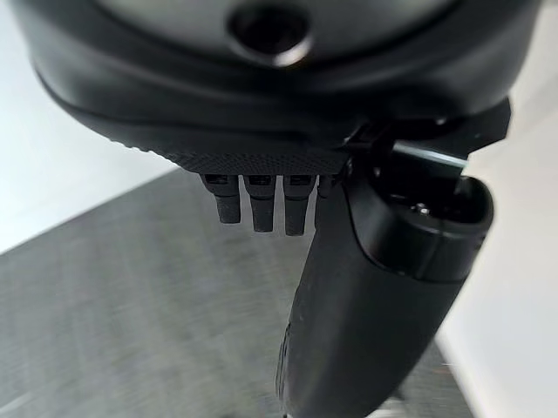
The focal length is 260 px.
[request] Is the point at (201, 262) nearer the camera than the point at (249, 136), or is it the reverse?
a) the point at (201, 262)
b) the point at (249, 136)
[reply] b
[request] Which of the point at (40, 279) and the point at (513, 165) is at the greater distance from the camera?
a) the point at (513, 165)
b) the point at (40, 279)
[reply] b
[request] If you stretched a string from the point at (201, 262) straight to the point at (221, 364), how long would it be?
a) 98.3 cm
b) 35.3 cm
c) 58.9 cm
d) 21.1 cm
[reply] d
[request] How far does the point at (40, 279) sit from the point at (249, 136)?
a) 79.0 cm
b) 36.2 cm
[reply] a
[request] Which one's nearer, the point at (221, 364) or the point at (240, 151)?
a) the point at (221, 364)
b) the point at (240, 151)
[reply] b
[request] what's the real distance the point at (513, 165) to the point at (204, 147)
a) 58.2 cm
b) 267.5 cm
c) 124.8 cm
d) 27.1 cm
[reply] d
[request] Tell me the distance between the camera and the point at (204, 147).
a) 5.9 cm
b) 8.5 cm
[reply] a
